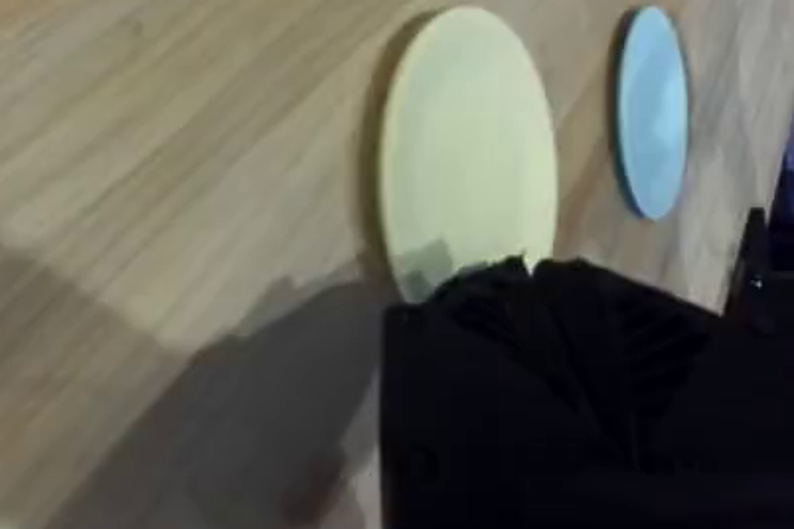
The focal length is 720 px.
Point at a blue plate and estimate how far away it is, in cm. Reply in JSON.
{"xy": [654, 74], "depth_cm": 39.9}
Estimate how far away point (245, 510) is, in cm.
16.7
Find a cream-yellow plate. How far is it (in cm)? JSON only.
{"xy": [465, 139], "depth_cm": 24.2}
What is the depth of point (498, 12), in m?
0.27
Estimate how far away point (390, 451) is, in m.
0.13
